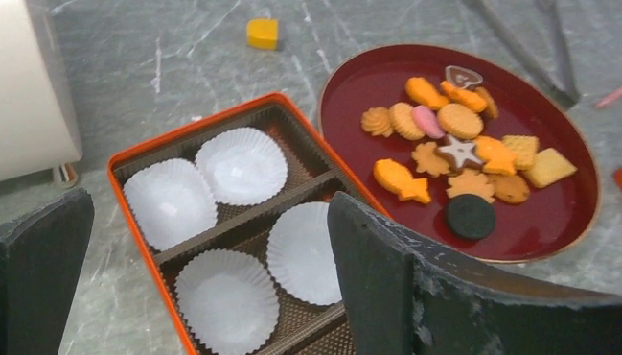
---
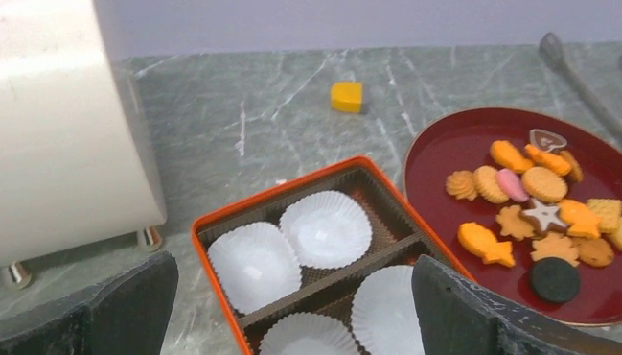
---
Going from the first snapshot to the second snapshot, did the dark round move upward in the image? No.
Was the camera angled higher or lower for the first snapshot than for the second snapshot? Lower.
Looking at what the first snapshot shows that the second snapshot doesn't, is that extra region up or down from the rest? Down.
